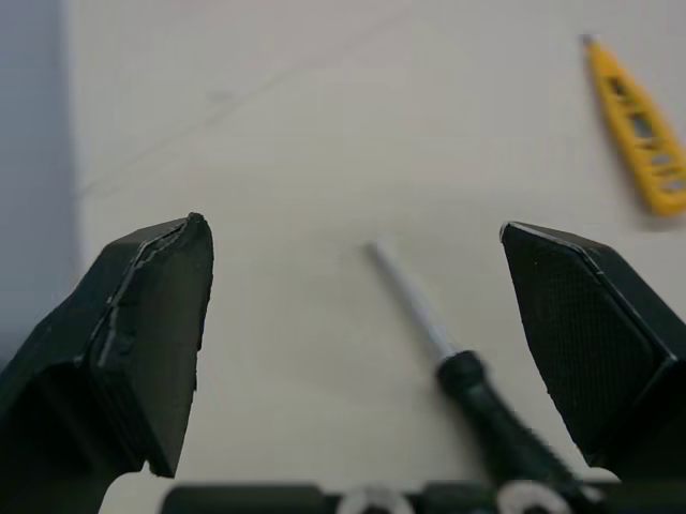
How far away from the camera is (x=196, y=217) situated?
3.71 inches

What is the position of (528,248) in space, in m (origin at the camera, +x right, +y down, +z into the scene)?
(0.038, -0.001, 0.086)

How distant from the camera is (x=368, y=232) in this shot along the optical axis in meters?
0.21

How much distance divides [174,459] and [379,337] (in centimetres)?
11.1

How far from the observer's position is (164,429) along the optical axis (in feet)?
0.21

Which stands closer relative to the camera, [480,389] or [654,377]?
[654,377]

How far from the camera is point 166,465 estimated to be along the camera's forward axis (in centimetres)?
6.6

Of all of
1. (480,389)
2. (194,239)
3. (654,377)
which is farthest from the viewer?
(480,389)

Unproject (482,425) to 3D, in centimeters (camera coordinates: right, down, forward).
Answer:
(4.6, 5.6, 13.7)

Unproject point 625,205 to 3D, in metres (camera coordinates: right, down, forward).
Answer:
(0.120, -0.021, 0.176)

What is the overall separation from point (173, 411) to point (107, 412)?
1.3 cm

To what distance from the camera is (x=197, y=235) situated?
0.285 ft

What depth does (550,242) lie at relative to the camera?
78 millimetres

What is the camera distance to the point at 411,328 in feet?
0.55

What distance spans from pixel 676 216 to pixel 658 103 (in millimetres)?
66

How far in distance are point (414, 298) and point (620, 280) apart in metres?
0.11

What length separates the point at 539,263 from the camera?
82mm

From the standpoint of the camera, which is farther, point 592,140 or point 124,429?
point 592,140

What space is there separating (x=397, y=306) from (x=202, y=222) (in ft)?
0.34

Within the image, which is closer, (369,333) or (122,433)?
(122,433)

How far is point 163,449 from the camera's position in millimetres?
64

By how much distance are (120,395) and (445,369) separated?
118 millimetres

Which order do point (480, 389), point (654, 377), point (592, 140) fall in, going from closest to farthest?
point (654, 377) < point (480, 389) < point (592, 140)
